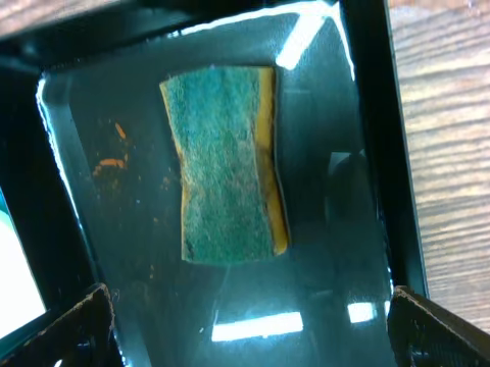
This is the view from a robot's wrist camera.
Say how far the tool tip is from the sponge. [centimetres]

7.7

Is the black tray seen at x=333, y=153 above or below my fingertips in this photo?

above

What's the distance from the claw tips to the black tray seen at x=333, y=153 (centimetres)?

10.6

